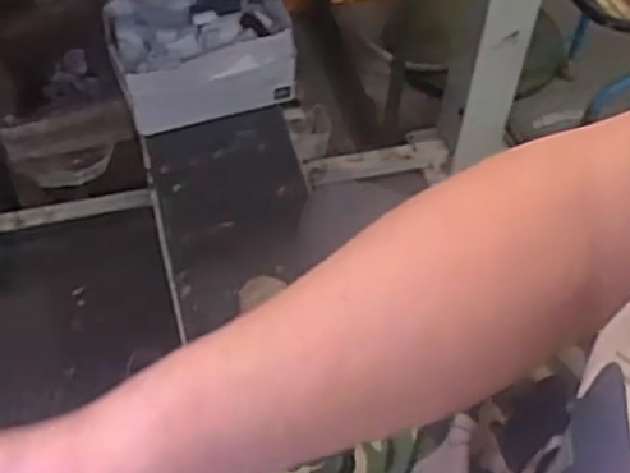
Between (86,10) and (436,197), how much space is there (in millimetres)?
1492

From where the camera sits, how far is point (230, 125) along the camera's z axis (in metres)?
1.469

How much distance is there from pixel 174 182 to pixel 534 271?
42.91 inches

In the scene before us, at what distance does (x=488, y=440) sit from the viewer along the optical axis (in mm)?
506

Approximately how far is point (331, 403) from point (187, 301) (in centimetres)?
96.1

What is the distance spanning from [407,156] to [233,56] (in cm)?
53.5

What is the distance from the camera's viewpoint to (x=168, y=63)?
135.4 cm

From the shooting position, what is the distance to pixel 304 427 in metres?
0.373

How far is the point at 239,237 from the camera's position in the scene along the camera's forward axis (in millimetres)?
1372

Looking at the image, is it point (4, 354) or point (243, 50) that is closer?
point (243, 50)

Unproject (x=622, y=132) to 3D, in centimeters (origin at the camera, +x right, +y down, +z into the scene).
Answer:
(13.1, -4.6, 38.2)

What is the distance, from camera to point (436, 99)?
1.914 metres

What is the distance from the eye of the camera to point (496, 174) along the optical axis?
39.7 centimetres

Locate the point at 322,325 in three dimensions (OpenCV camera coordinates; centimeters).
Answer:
(0.2, 3.7, 37.2)

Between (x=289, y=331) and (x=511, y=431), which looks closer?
(x=289, y=331)

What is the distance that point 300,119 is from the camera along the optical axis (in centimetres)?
165.6

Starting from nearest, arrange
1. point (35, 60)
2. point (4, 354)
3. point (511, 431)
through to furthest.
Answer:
point (511, 431), point (4, 354), point (35, 60)

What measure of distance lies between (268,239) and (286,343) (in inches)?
40.00

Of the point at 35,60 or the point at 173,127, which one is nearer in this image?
the point at 173,127

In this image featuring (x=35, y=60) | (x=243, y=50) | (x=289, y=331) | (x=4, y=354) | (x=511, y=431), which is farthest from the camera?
(x=35, y=60)

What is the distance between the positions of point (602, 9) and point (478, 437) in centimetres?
116.4

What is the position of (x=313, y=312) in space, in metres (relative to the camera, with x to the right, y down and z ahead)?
(-0.001, 0.032, 0.377)

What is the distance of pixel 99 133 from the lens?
1581mm
